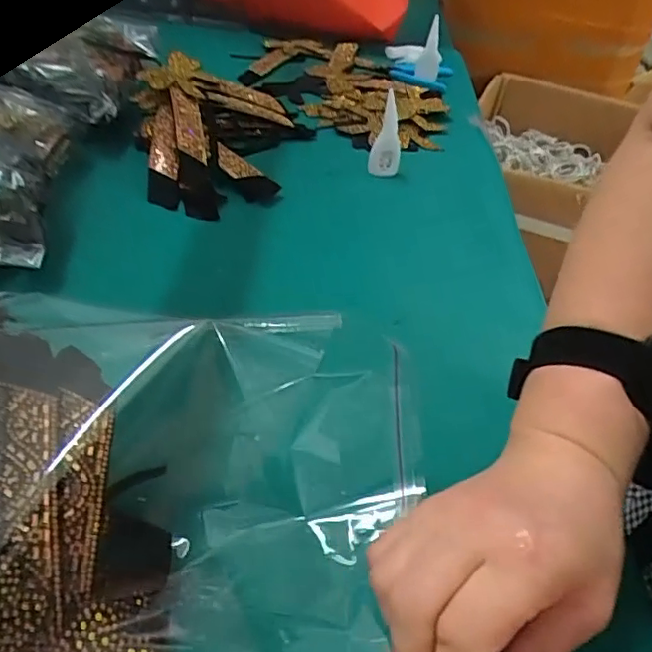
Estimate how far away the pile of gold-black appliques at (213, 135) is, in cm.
63.3
